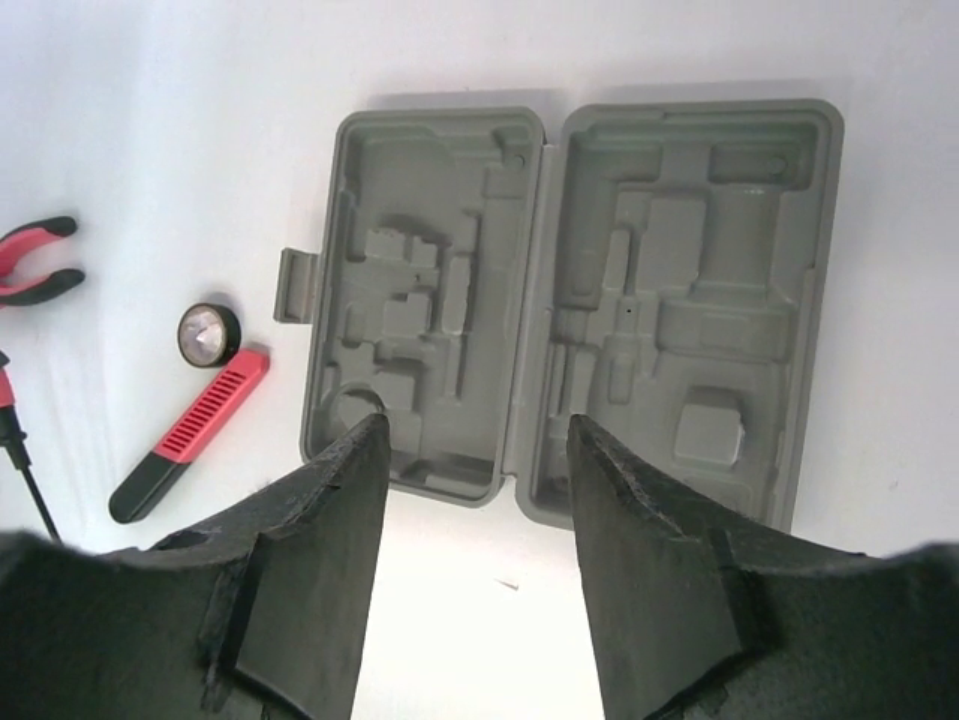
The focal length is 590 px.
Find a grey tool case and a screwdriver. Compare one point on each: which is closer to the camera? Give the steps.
Grey tool case: at (507, 284), depth ≈ 30.6 cm
Screwdriver: at (11, 434), depth ≈ 37.4 cm
Depths: 30.6 < 37.4
Closer to the camera: grey tool case
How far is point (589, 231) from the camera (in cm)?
28.9
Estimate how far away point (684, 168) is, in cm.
27.5
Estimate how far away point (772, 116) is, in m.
0.25
